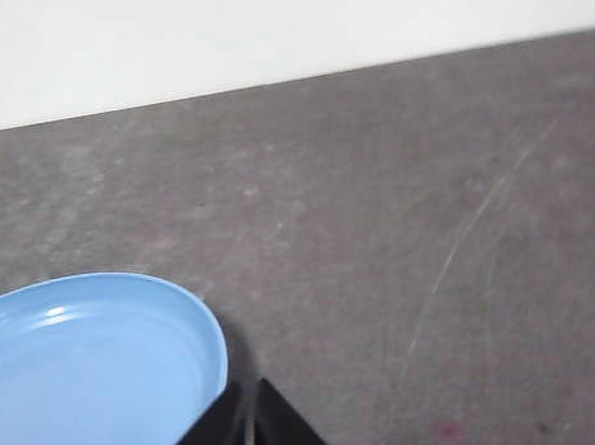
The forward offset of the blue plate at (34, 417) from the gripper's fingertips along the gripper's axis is 139 mm.
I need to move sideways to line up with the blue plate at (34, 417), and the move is 108 mm left.
